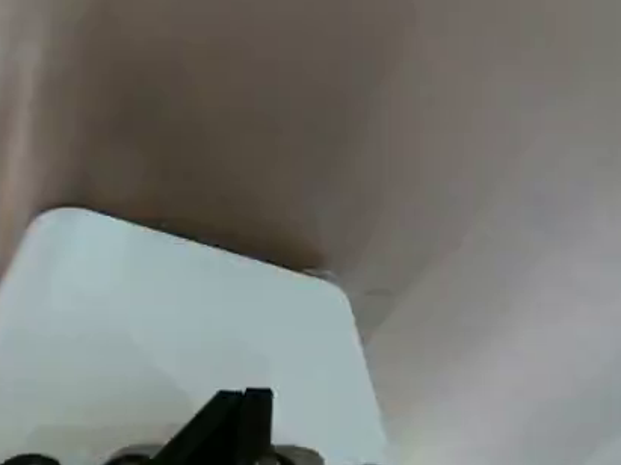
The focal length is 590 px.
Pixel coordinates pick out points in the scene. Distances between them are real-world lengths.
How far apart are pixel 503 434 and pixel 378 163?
0.757 feet

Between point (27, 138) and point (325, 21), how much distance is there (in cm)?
10.4

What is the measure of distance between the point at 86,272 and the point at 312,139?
0.285ft

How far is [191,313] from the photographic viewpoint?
19.3cm

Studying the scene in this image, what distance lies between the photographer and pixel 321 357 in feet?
0.677

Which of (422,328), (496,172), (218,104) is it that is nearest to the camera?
(218,104)

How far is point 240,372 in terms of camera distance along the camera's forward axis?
183 millimetres

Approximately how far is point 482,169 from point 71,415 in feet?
0.529

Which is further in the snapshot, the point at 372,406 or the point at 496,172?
the point at 496,172

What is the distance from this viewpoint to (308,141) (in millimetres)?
202

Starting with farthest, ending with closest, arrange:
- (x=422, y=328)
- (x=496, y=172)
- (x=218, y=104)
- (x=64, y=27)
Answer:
(x=422, y=328), (x=496, y=172), (x=218, y=104), (x=64, y=27)

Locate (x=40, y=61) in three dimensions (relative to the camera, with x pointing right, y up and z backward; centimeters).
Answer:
(-8.2, 5.2, -16.9)

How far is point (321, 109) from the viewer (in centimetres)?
19.4

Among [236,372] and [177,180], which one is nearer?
[236,372]

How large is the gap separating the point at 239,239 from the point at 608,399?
0.820 ft

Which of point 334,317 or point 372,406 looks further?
point 334,317

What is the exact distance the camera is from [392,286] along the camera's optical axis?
0.260 metres

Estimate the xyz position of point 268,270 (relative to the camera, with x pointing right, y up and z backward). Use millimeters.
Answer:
(-17, -15, -230)

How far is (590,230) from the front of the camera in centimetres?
25.0

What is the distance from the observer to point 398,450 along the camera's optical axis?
365mm

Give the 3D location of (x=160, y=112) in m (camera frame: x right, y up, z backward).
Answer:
(-0.049, 0.039, -0.187)

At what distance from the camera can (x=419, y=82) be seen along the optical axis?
0.629 ft

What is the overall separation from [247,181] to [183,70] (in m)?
0.049
